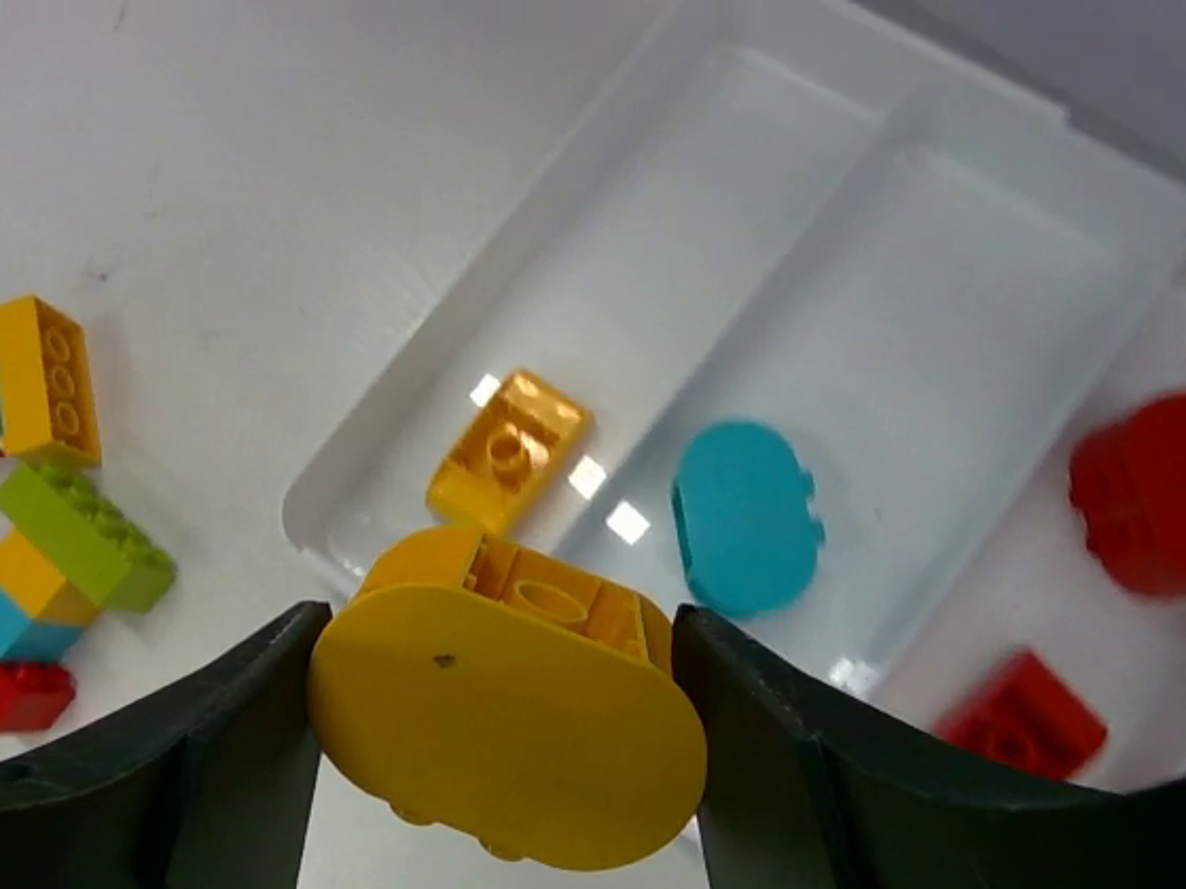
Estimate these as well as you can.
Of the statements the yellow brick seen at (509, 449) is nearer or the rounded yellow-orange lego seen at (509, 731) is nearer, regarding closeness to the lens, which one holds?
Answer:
the rounded yellow-orange lego is nearer
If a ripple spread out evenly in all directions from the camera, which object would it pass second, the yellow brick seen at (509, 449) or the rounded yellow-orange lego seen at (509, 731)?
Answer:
the yellow brick
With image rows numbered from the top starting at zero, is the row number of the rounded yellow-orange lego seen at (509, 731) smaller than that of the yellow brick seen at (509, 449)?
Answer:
no
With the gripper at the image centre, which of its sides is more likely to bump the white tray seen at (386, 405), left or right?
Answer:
left
